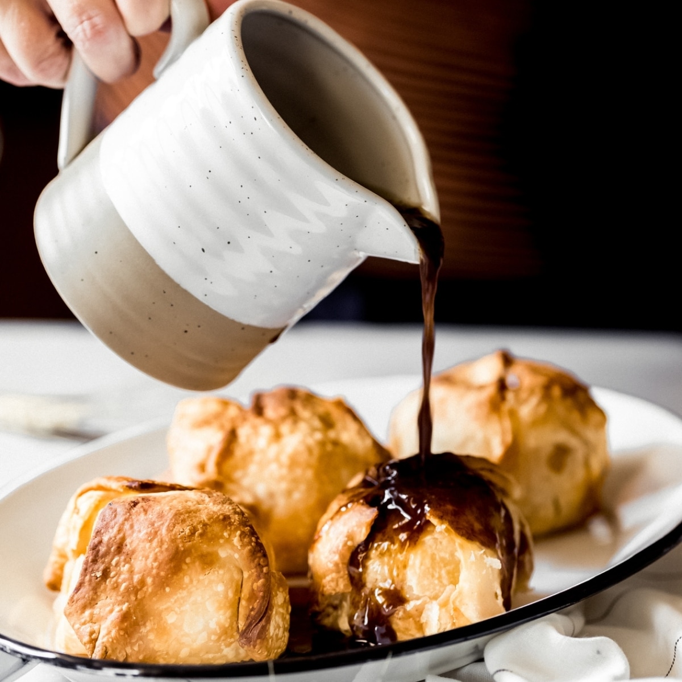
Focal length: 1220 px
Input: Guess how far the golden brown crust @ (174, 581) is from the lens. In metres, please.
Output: Close to 0.413 meters.
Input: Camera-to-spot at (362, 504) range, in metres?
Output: The camera is 0.470 meters from the spot at (362, 504).
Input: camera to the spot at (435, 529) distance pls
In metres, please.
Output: It's 0.451 meters away.
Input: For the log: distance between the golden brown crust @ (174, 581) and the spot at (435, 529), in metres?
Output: Close to 0.099 meters.
